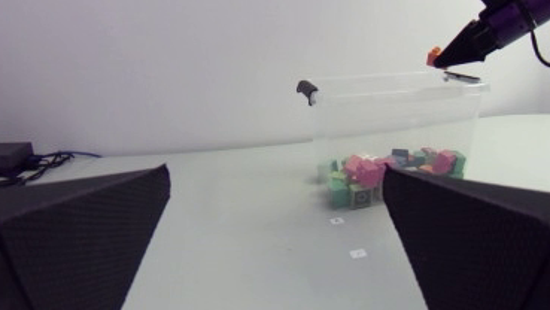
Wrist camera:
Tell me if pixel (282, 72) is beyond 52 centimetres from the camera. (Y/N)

Y

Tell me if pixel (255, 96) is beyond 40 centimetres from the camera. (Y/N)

Y

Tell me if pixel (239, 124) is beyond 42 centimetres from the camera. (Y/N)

Y

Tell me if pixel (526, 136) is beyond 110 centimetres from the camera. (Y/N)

N

